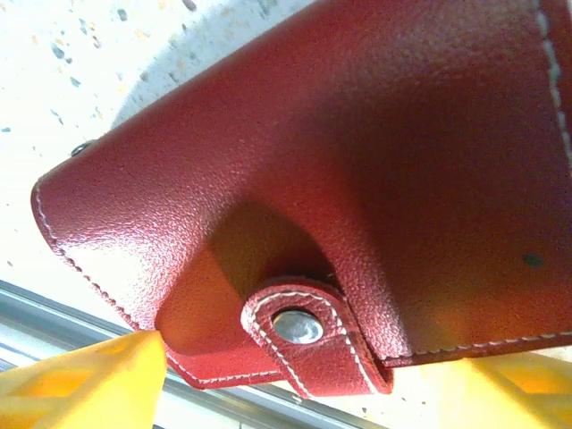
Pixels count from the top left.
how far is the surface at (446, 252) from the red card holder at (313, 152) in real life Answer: 30 millimeters.
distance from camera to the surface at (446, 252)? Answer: 63 millimeters.
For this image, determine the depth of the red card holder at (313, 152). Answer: 60 millimeters.
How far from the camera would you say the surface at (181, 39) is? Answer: 75 millimeters.
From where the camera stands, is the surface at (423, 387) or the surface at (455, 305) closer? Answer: The surface at (455, 305).
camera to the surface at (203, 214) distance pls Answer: 69 millimeters.
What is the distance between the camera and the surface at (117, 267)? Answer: 81 millimeters.
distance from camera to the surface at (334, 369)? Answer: 77 millimeters.
